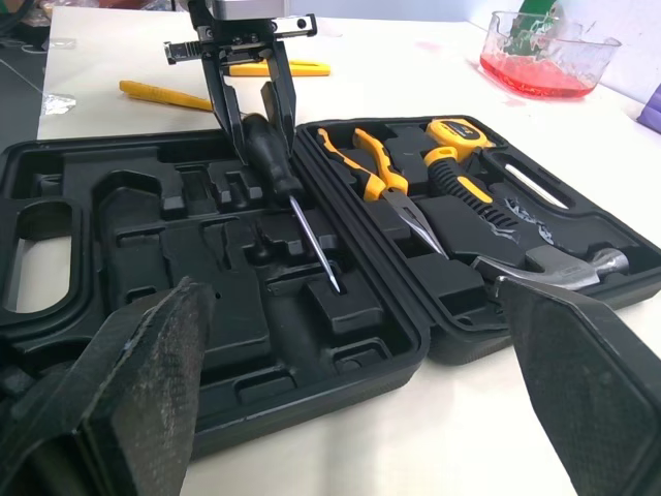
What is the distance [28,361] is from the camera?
0.563 feet

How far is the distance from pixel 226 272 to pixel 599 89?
707 mm

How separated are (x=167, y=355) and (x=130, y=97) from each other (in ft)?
1.365

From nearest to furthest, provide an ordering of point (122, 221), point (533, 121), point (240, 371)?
point (240, 371), point (122, 221), point (533, 121)

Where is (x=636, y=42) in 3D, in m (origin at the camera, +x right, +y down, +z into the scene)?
(0.467, -0.318, 0.614)

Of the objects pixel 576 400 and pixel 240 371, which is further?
pixel 240 371

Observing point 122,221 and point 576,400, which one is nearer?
point 576,400

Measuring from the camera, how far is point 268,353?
189 millimetres

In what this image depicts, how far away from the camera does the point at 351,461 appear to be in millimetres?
168

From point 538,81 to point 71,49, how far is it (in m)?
0.612

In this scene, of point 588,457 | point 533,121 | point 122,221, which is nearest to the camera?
point 588,457

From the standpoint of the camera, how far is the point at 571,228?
281 mm

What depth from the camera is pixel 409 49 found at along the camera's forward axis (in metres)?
0.672

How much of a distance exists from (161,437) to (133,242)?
201 mm

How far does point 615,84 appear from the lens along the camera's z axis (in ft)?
2.136

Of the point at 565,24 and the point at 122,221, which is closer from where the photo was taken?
the point at 122,221

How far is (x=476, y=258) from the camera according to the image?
241 millimetres

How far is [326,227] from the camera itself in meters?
0.255

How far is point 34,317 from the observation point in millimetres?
175

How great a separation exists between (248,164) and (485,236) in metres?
0.171

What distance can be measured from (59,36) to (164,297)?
604 millimetres

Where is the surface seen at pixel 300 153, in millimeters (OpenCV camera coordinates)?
(-24, -73, 305)

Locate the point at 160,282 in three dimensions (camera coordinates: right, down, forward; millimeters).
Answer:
(-93, 17, 219)
